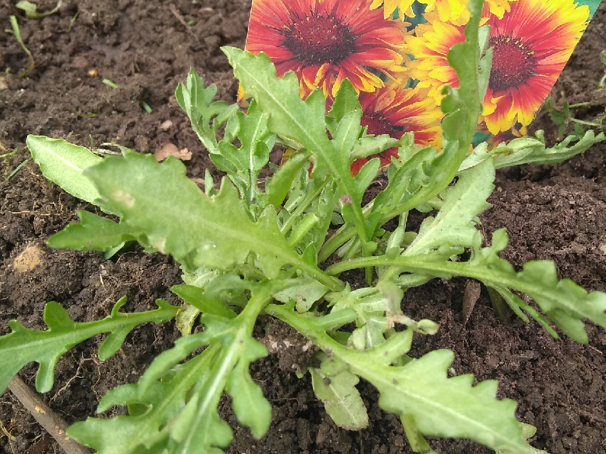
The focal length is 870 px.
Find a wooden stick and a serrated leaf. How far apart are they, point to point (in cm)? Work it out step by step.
Wooden stick: pixel (49, 420), depth ≈ 19.6 cm
Serrated leaf: pixel (191, 216), depth ≈ 16.6 cm
Gap in the image plane ≈ 6.1 cm
Depth gap = 19.6 − 16.6 = 3.0 cm
Total distance = √(gap in the image plane² + depth gap²) = √(6.1² + 3.0²) = 6.8 cm
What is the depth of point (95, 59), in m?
0.279
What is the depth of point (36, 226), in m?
0.224
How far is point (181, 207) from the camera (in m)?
0.165
